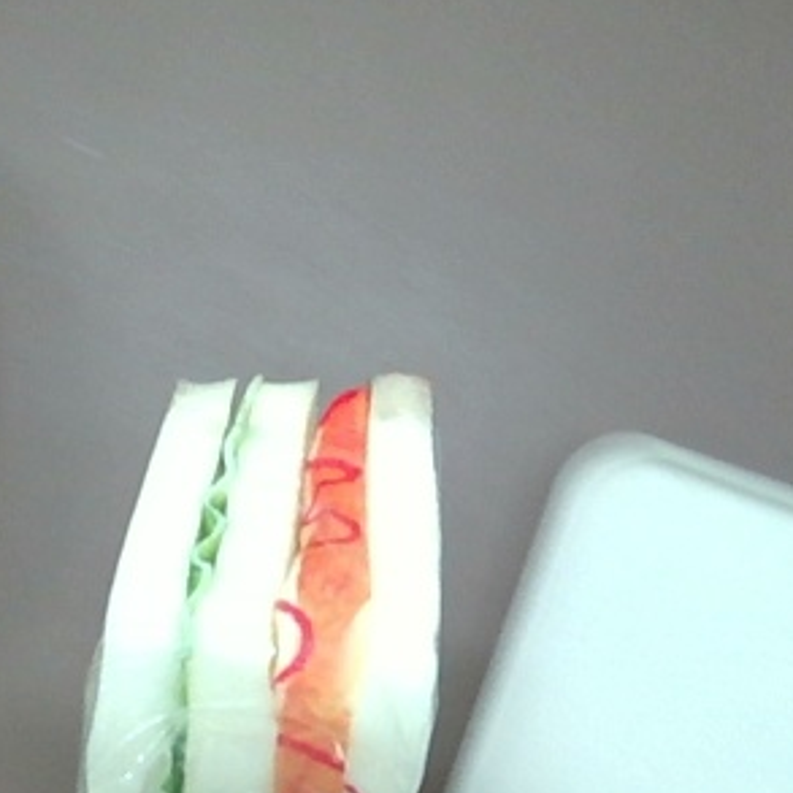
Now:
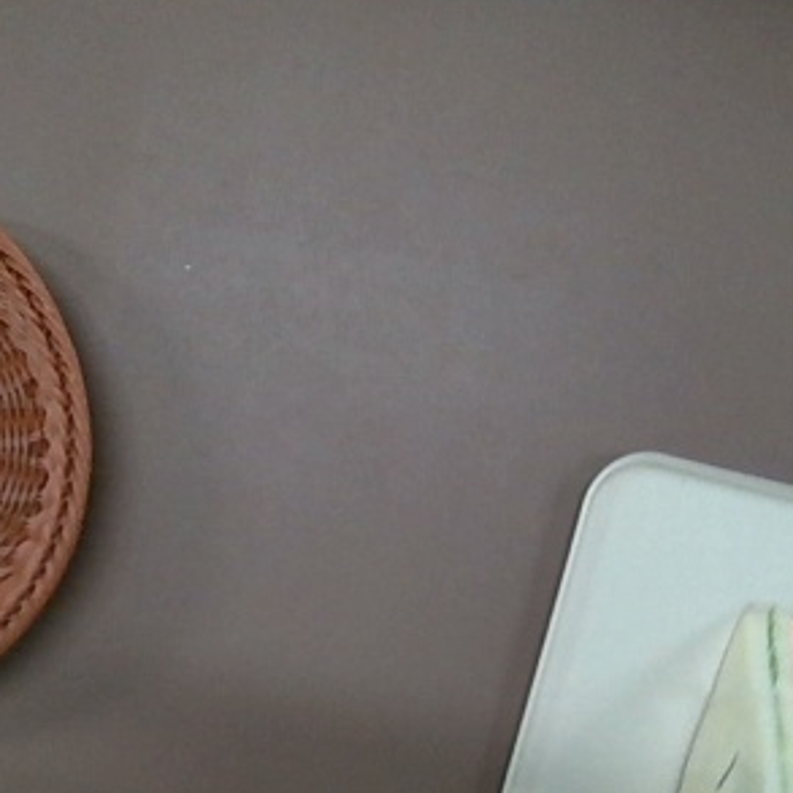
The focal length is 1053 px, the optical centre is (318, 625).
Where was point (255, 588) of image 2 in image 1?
hidden
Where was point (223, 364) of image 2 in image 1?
[116, 275]
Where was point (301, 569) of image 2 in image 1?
hidden
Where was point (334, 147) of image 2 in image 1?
[282, 16]
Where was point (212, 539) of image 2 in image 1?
[81, 501]
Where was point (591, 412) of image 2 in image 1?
[578, 383]
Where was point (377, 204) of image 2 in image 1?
[331, 93]
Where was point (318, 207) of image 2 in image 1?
[255, 89]
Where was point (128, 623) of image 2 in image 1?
out of view
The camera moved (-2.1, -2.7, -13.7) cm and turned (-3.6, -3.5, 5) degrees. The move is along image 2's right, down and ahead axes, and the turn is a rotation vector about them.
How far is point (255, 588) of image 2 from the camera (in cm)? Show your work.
Same point in image 1: hidden, so can't triangulate
Depth by eye ≈ 60.0 cm
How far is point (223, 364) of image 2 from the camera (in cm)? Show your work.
Same point in image 1: (116, 275)
Lens distortion: small
Without the rotation = (116, 275) rotated by (3.6, 3.5, -5) degrees = (145, 221)
Parallax in y = 221 - 364 = -143 px
Pixels from centre = 221 - 625 = -404 px
Depth = (focal length × move down - pixels from centre × move ahead) / parallax = (1053 × (-2.7) - (-404) × (-13.7)) / (-143) = (-2843.1 - 5534.8) / (-143) = -8377.9 / (-143) = 58.6 cm
